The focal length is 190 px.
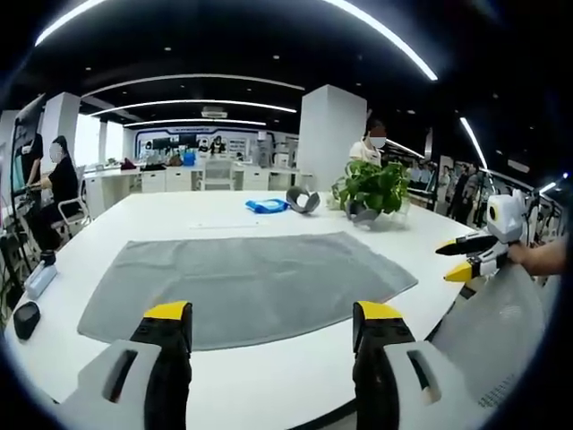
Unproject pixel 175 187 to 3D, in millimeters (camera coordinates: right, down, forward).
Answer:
(-1520, -440, 2434)

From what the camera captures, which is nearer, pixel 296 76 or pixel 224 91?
pixel 296 76

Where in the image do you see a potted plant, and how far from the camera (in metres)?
[373, 192], 0.737 metres

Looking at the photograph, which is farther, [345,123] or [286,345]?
[345,123]

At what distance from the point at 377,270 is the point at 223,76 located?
418.8 centimetres

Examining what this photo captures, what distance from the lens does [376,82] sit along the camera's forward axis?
244.7 centimetres

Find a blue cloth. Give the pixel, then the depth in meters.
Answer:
(268,206), 0.811 meters

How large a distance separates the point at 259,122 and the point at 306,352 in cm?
632.8

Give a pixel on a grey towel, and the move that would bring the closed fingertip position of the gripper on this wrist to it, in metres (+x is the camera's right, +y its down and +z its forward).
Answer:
(243, 284), offset (-0.065, 0.076, 0.217)

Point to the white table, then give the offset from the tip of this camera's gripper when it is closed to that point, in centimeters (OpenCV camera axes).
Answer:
(269,381), offset (-1.0, 14.2, 3.7)

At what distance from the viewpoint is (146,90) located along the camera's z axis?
302.3 centimetres

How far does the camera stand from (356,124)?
3230mm

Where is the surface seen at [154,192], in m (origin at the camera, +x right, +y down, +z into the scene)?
(-1.829, -0.377, 2.316)

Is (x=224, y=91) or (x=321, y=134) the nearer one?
(x=321, y=134)

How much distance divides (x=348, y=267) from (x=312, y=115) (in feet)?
12.36

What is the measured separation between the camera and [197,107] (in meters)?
5.03

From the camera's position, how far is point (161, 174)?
229.7 cm

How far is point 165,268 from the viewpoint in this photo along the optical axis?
0.34 metres

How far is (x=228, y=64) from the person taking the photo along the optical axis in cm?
249.8

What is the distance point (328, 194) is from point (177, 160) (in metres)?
3.27

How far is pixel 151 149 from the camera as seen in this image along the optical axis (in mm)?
4734
